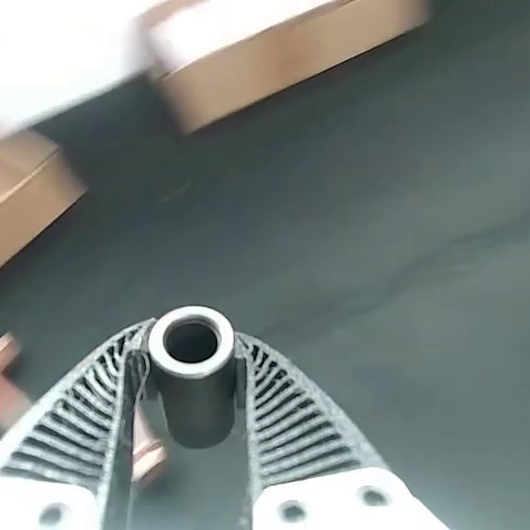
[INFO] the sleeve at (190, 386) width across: 2 centimetres.
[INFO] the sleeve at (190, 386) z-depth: 11 centimetres.
